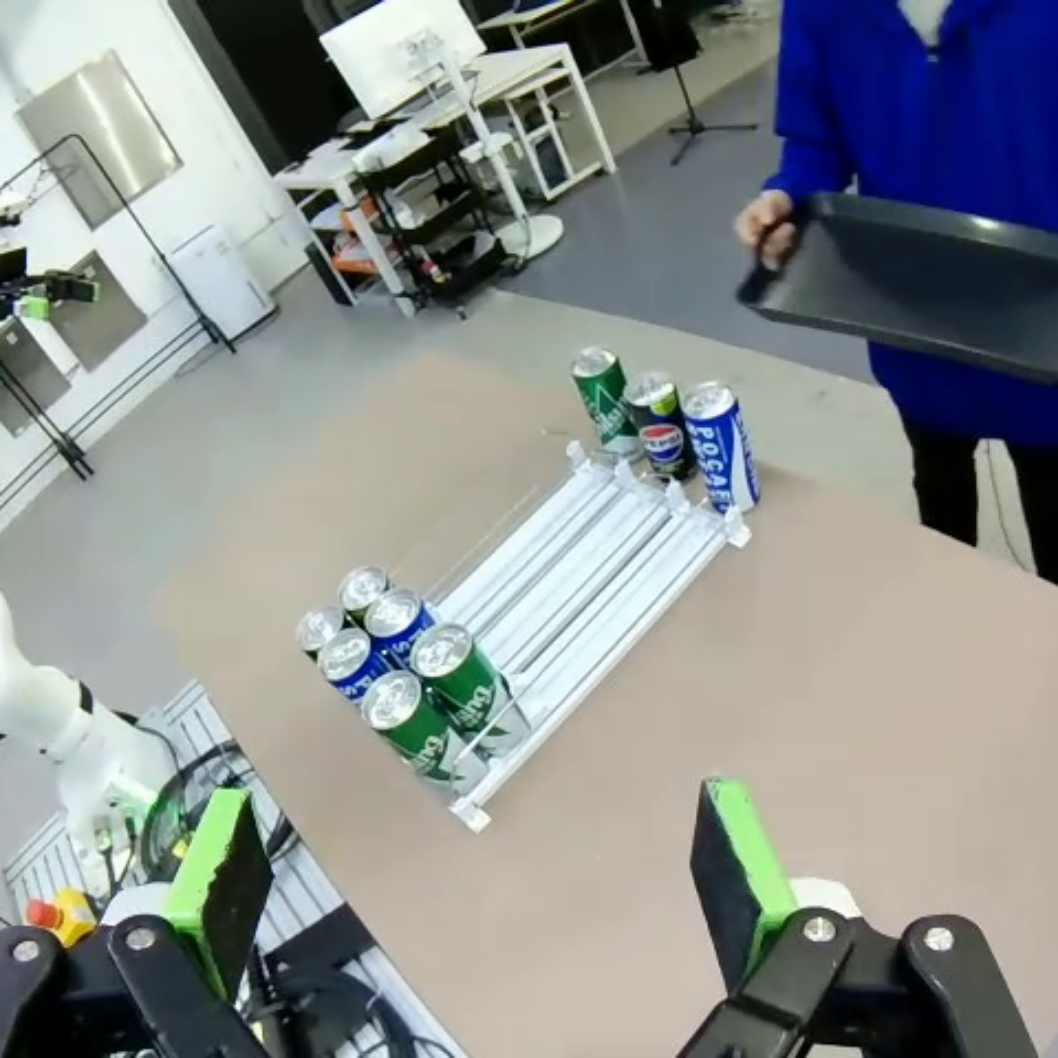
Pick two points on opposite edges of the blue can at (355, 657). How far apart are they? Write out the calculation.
True size ≈ 4.4 cm
Opposite edges: (333, 682), (369, 643)
Size in the image = √((369 − 333)² + (682 − 643)²) = 53 px
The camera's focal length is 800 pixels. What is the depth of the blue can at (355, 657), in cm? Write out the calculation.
Distance from the camera = focal length × true size ÷ size in the image = 800 × 4.4 ÷ 53 = 66.4 cm
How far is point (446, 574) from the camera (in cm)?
88.9
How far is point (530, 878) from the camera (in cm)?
61.2
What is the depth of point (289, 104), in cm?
387.7
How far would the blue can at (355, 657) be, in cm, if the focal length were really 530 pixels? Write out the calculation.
Distance from the camera = focal length × true size ÷ size in the image = 530 × 4.4 ÷ 53 = 44.0 cm
